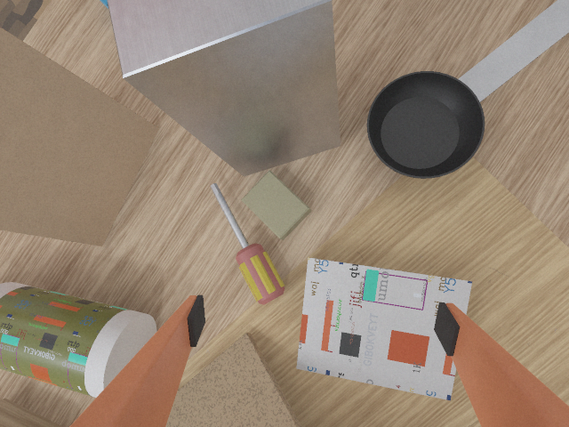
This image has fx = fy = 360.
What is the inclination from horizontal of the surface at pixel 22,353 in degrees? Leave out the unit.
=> 10
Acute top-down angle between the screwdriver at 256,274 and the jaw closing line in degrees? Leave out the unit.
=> 59
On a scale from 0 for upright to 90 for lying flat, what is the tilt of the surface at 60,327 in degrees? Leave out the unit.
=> 58
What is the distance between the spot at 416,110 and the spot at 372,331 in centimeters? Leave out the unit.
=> 17.5
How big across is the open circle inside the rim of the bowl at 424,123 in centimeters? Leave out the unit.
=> 8.0
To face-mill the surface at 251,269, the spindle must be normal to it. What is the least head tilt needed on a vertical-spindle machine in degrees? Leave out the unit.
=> 8
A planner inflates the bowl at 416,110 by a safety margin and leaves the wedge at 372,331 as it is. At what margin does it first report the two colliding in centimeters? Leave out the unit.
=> 6.8
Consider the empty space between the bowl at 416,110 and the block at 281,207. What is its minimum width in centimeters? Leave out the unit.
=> 6.4
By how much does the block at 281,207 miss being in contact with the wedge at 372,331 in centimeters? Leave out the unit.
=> 2.6
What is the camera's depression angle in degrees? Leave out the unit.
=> 77
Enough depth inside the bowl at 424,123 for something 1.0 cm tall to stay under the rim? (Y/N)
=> Y
